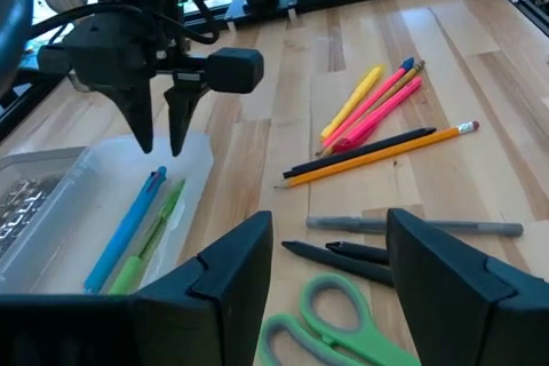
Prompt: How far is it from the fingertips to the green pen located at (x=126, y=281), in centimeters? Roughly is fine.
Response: About 23 cm straight-line.

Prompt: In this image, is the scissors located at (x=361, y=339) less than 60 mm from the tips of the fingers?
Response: No.

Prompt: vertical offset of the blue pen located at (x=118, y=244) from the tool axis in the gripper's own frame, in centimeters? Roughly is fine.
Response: The up/down offset of the blue pen located at (x=118, y=244) from the tool axis, in the gripper's own frame, is 11 cm down.

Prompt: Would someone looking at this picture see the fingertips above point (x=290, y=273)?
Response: Yes.

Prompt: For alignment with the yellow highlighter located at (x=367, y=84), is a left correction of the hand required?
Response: No.

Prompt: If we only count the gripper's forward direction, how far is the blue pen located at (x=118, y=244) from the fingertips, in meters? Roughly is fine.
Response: Estimated 0.17 m.

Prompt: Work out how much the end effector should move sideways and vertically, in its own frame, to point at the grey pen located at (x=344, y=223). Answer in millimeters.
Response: The sideways and vertical offset from the gripper's axis to the grey pen located at (x=344, y=223) is 25 mm right and 84 mm down.

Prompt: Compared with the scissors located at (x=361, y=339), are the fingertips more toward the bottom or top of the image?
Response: The fingertips are closer to the top edge than the scissors located at (x=361, y=339).

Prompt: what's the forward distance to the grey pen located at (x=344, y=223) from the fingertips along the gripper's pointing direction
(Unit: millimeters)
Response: 156 mm.

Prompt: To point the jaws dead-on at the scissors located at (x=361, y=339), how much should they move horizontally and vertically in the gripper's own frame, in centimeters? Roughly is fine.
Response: The gripper should go 3 cm right and 12 cm down.

